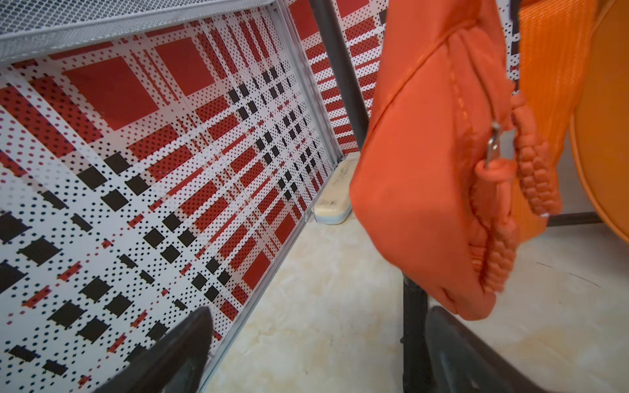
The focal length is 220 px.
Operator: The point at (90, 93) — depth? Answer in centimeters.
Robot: 27
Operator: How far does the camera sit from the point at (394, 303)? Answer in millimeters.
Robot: 284
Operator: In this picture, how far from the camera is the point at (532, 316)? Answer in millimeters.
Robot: 222
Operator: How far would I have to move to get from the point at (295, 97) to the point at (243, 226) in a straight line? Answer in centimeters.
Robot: 35
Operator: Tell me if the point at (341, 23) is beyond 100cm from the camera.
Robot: No
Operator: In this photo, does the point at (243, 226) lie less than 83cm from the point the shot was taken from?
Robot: Yes
